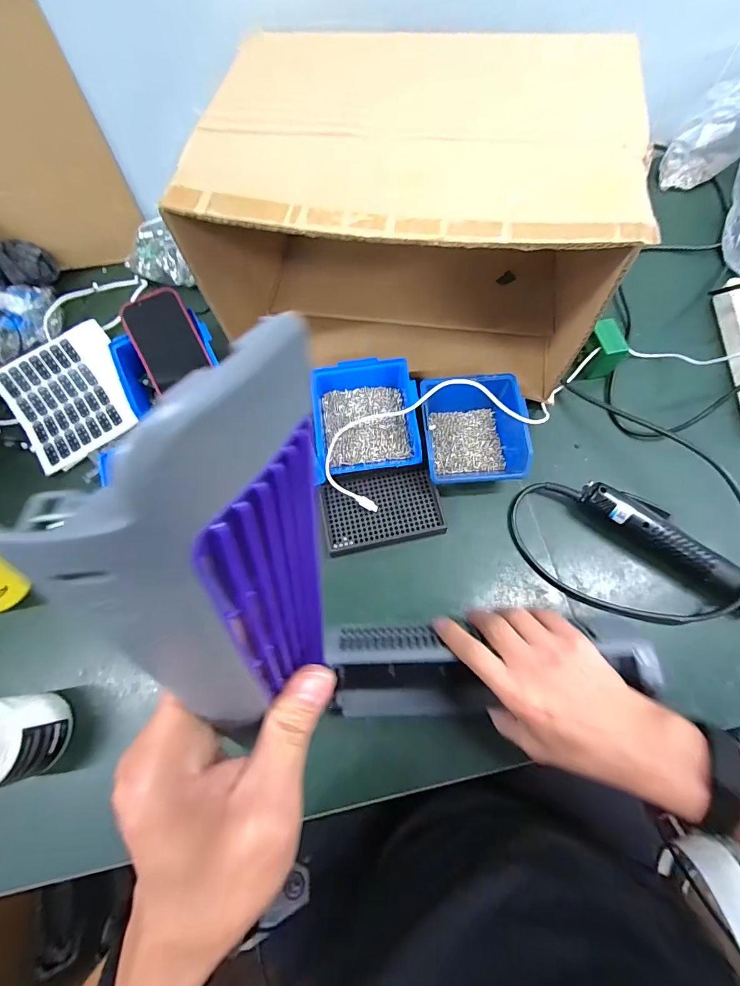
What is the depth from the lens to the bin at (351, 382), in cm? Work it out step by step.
Edges: (367, 359), (367, 472)
Physical size across the view ≈ 13.3 cm
Size in the image = 472 - 359 = 113 px
Focal length ≈ 400 px
Distance from the camera = focal length × physical size / size in the image = 400 × 13.3 / 113 = 47.1 cm
